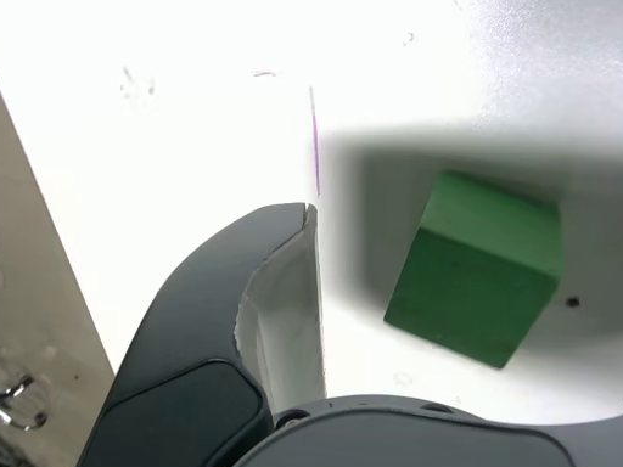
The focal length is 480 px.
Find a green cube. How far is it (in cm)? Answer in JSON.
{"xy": [483, 266], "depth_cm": 13.2}
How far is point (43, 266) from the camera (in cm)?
175.5
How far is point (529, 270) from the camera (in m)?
0.13
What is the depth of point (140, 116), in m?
0.20
